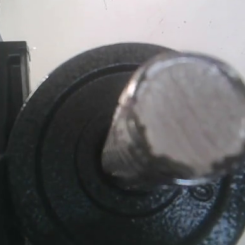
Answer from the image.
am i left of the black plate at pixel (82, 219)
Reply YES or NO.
NO
